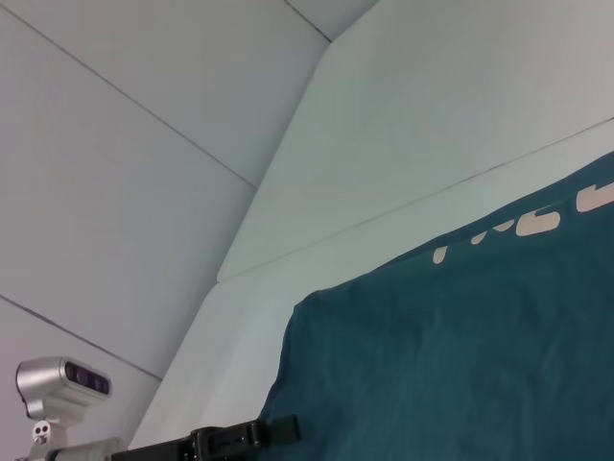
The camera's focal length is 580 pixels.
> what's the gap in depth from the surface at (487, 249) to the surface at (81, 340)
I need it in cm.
42.6cm
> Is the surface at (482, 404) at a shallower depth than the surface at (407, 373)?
yes
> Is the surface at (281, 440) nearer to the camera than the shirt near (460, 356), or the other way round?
the shirt near (460, 356)
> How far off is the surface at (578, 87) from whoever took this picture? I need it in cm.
46.8cm
